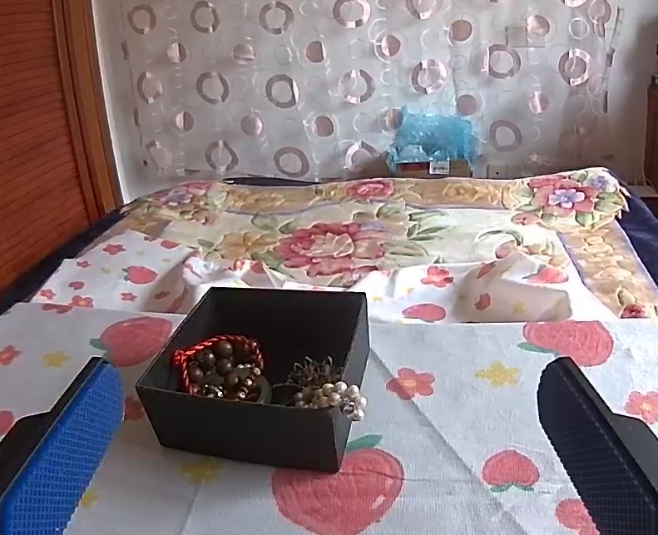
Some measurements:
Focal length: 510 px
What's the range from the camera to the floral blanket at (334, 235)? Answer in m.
Roughly 1.290 m.
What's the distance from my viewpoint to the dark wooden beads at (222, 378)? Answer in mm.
Roughly 360 mm.
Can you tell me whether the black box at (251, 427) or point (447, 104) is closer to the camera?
The black box at (251, 427).
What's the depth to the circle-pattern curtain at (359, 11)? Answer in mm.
Roughly 1907 mm.
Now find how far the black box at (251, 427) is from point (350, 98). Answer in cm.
Roughly 196.9 cm.
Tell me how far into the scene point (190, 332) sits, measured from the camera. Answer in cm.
Roughly 37.0 cm.
